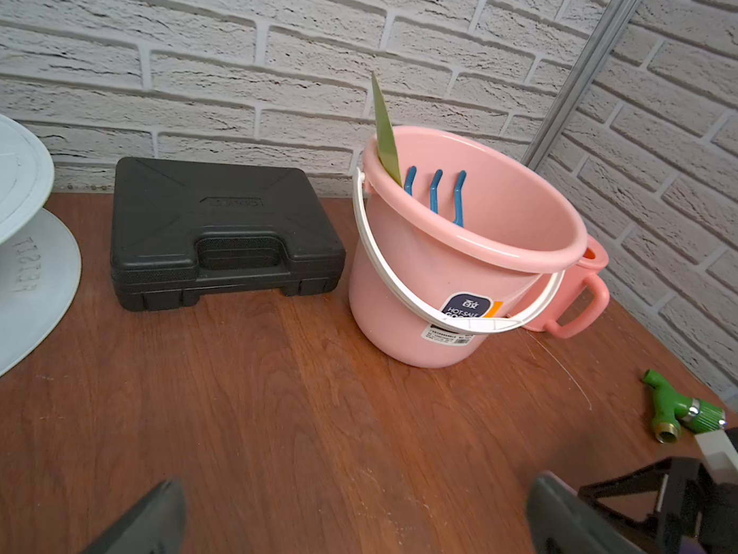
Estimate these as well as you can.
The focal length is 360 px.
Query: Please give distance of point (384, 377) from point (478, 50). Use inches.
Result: About 21.0 in
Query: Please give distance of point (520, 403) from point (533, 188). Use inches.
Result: About 8.9 in
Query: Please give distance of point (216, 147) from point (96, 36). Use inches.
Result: About 6.6 in
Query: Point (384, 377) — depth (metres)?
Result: About 0.377 m
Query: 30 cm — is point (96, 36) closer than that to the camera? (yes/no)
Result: No
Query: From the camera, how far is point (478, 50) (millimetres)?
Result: About 608 mm
